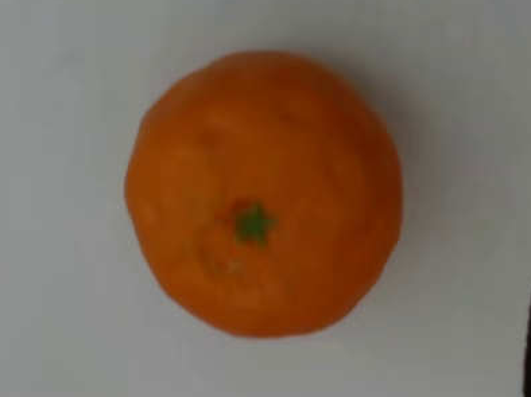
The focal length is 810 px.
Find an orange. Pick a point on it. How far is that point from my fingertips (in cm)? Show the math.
Where the fingertips would meet: pixel (243, 326), depth ≈ 12.0 cm
Orange: pixel (263, 189), depth ≈ 18.8 cm
Ahead = object depth - fingertip depth = 18.8 - 12.0 = 6.8 cm
Right of the fingertips ≈ 0.7 cm
Down from the fingertips ≈ -1.4 cm
Total distance = √(ahead² + right² + down²) = √(6.8² + 0.7² + (-1.4)²) = 7.0 cm
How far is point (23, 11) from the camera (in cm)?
25.2
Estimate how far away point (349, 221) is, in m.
0.190
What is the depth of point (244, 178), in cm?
18.8
